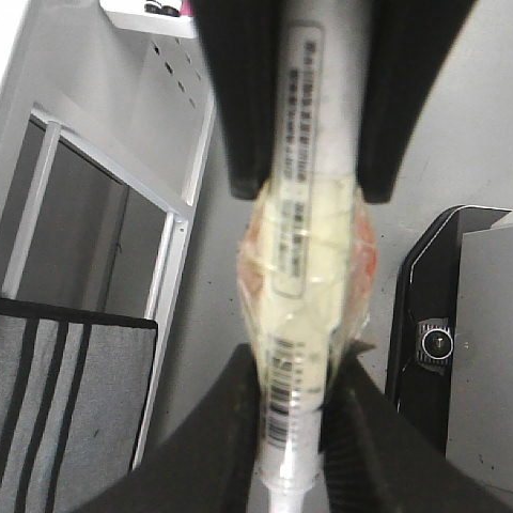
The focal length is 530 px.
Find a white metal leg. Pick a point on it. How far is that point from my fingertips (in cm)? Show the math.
Where the fingertips would meet: pixel (293, 384), depth ≈ 11.6 cm
White metal leg: pixel (44, 165), depth ≈ 38.6 cm
Forward = object depth - fingertip depth = 38.6 - 11.6 = 27.0 cm
Right of the fingertips ≈ -18.2 cm
Down from the fingertips ≈ -8.4 cm
Total distance = √(forward² + right² + down²) = √(27.0² + (-18.2)² + (-8.4)²) = 33.6 cm
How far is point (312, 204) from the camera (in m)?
0.081
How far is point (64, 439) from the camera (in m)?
0.449
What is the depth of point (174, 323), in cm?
107.5
